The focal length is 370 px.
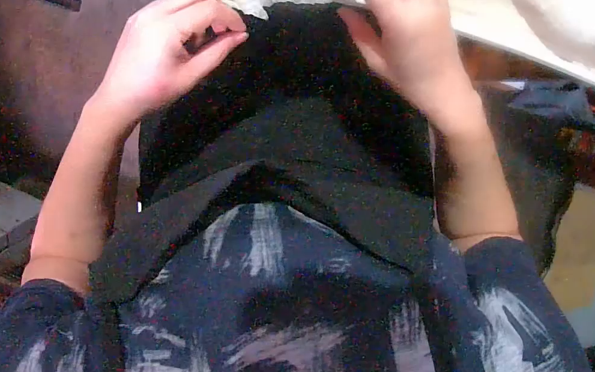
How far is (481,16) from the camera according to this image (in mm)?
275

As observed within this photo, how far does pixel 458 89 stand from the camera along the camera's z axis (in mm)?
256

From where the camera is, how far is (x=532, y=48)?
28.1 centimetres

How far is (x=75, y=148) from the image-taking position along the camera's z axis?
0.261 meters

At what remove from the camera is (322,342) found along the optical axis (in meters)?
0.190

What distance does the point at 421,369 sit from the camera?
177 millimetres

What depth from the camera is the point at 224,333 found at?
0.602 ft

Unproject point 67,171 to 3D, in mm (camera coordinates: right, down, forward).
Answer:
(-192, -5, 266)

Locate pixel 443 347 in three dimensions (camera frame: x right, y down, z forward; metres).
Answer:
(0.080, 0.093, 0.181)

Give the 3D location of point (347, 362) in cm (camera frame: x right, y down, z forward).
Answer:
(2.6, 9.6, 18.2)

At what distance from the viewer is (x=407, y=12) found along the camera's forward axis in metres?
0.217

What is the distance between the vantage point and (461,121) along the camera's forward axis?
26.8 centimetres
